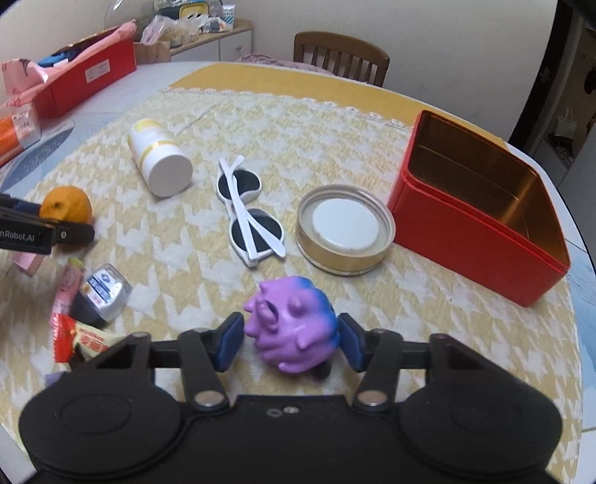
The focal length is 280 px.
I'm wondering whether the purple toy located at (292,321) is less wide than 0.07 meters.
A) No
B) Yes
B
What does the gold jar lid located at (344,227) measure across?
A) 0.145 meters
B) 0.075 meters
B
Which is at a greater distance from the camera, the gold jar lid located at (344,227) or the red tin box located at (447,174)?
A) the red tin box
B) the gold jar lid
A
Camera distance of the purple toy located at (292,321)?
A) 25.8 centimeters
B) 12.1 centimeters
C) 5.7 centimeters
B
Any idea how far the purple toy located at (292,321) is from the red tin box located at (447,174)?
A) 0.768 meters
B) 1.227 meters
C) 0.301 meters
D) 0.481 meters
C
